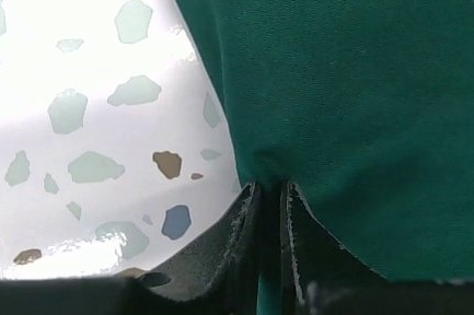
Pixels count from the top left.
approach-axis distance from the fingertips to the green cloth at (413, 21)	6.5 centimetres.
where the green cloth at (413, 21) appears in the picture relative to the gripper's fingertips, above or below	Above.
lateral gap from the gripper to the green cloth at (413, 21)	Right: 5.6 centimetres.
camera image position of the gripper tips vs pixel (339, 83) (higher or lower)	Lower.
